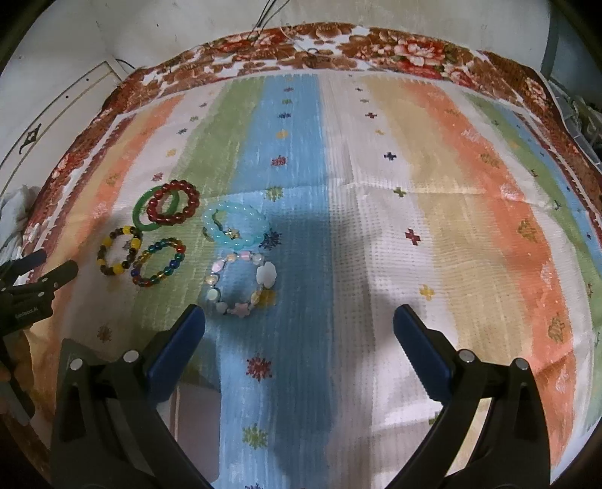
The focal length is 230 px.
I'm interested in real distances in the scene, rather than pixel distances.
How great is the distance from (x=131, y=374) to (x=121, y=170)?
0.443m

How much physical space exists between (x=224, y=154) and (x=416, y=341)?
32.2cm

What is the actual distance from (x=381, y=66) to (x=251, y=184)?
0.567 metres

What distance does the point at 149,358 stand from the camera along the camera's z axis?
0.200 feet

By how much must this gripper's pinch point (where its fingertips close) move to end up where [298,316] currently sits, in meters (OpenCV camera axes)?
(-0.004, 0.022, 0.051)

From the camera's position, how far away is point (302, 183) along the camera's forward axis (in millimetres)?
256

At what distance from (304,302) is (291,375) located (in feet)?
0.201

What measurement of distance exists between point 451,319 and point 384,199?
141mm

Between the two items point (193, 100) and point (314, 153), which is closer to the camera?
point (314, 153)

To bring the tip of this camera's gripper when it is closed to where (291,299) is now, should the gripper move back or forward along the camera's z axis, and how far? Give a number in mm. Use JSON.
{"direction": "forward", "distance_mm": 60}

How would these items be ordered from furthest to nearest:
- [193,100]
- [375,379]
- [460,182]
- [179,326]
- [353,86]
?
[193,100], [353,86], [460,182], [375,379], [179,326]

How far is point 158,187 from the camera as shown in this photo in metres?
0.279

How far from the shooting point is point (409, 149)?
0.277 metres

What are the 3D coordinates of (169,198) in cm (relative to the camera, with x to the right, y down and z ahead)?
(-17.6, -6.1, 27.0)

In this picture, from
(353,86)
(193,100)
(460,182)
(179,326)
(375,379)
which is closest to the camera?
(179,326)

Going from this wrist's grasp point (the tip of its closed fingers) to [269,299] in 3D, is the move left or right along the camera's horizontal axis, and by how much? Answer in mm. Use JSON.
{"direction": "left", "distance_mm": 28}

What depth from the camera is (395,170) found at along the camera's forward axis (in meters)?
0.256

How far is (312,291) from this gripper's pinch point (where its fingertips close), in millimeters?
63

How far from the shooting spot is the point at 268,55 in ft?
1.797

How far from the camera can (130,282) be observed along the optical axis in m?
0.208

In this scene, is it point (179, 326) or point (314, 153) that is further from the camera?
point (314, 153)

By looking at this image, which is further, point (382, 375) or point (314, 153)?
point (314, 153)

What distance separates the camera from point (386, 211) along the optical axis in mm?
227

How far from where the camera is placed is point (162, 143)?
350mm

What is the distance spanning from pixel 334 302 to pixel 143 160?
403mm

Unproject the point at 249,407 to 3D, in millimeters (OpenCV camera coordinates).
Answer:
(-40, 127, 142)

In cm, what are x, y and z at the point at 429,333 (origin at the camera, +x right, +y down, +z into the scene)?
(5.2, 3.7, 7.9)
